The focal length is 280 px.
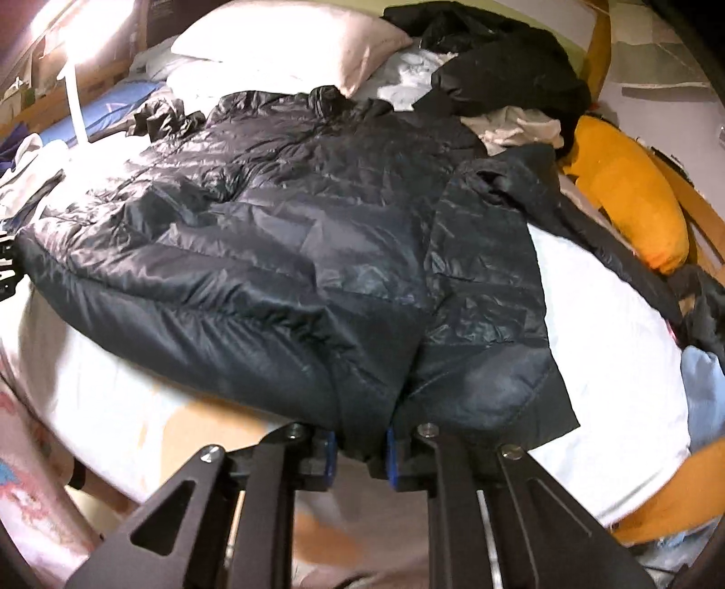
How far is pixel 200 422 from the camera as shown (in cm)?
12.0

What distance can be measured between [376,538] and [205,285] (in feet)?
0.500

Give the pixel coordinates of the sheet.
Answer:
[611,362]

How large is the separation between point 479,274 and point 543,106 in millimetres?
771

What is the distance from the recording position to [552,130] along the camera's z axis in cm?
51.5

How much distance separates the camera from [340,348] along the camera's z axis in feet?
0.390

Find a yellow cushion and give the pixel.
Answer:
[630,194]

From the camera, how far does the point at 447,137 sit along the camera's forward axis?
0.367 metres

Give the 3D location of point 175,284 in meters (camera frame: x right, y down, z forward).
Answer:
(-0.095, -0.011, 0.124)

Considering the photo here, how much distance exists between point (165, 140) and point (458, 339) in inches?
19.65

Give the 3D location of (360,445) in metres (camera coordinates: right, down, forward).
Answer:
(0.001, 0.053, 0.097)

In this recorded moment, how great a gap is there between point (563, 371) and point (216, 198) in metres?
0.327

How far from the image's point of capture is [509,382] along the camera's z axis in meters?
0.129

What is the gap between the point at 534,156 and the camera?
26.4 cm

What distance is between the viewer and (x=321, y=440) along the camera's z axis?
82mm

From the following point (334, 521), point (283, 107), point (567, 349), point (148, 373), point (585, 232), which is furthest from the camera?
point (283, 107)

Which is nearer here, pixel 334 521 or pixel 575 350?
pixel 334 521

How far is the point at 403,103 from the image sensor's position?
59.5cm

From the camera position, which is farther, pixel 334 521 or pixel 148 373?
pixel 148 373
